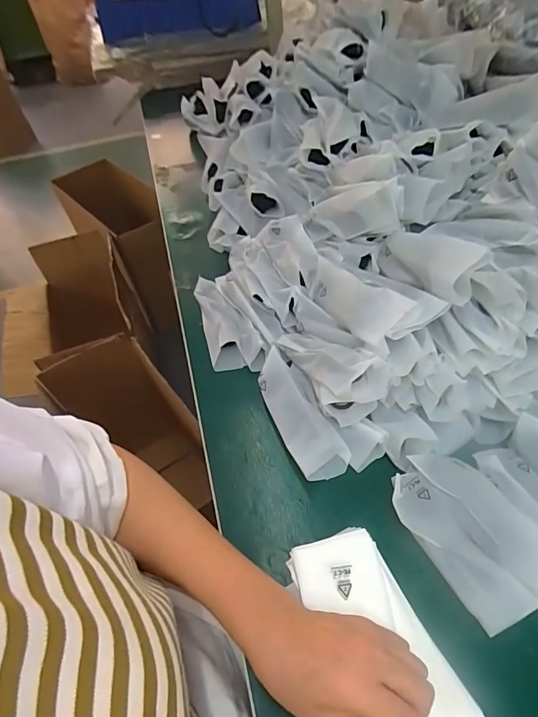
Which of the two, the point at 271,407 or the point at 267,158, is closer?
the point at 271,407

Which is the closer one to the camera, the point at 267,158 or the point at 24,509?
the point at 24,509

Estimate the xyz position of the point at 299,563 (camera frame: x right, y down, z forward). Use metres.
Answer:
(0.026, 0.177, 0.327)

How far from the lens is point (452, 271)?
39.1 centimetres

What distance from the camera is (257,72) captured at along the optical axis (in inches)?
34.00

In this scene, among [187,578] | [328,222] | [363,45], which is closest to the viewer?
[187,578]

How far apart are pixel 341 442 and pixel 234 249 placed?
1.115 feet

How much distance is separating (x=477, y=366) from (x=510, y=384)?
0.042 meters

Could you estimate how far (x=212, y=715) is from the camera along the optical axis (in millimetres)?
277

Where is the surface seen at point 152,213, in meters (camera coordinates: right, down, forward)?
(-0.382, -0.452, 1.610)

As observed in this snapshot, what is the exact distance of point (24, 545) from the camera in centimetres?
20.4

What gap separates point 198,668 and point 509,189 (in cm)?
51.5

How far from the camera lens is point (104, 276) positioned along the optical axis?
60.94 inches

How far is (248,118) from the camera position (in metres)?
0.844

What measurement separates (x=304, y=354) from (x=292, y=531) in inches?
7.55

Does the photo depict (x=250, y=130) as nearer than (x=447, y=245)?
No

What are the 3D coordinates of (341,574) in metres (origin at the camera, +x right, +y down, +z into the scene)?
(0.062, 0.183, 0.317)

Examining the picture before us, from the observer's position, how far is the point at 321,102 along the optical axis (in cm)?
74.0

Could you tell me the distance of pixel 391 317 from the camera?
1.305 ft

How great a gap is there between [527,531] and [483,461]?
0.082 m

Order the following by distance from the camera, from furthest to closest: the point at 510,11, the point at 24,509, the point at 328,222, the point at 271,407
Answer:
the point at 510,11 → the point at 328,222 → the point at 271,407 → the point at 24,509

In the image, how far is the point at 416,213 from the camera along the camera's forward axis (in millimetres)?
478

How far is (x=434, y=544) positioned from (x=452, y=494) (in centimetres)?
4.9
